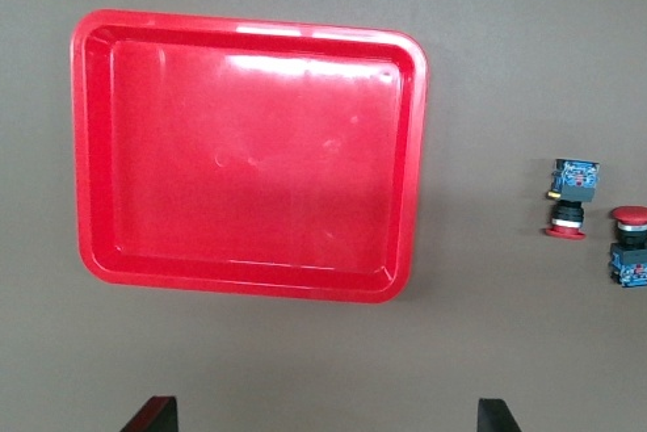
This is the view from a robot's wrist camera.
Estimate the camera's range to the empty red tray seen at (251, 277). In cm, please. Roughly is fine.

53cm.

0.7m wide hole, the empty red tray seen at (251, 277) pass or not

Yes

